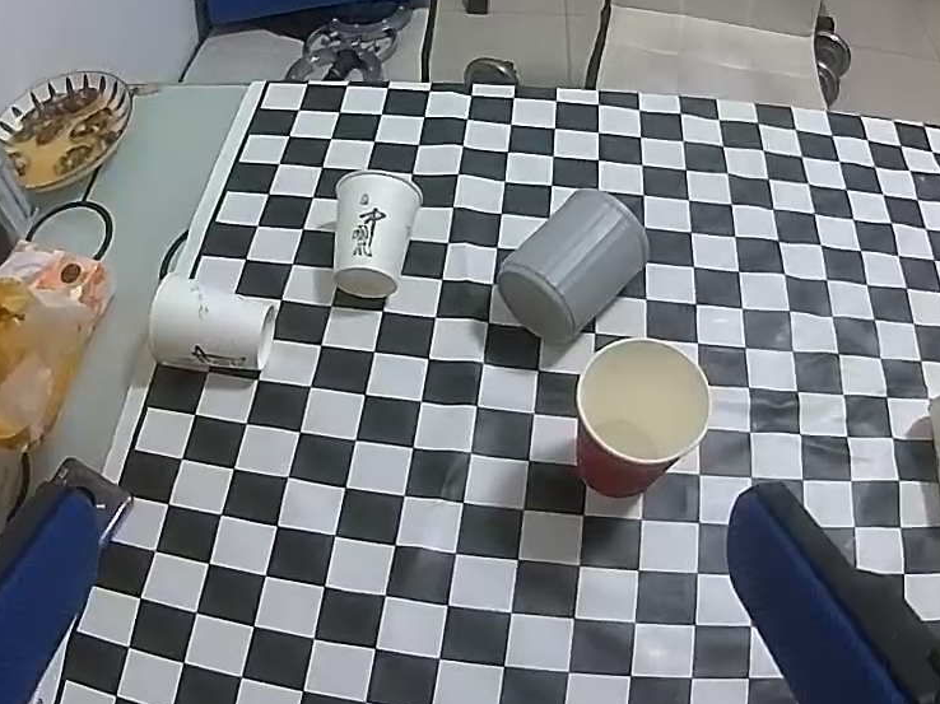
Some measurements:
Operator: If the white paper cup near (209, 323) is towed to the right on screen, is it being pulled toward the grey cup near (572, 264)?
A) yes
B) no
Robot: A) yes
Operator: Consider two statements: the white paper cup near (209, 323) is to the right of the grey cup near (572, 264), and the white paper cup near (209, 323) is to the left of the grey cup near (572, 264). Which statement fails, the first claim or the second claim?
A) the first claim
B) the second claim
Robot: A) the first claim
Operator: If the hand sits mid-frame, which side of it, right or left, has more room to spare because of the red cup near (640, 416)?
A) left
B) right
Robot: A) left
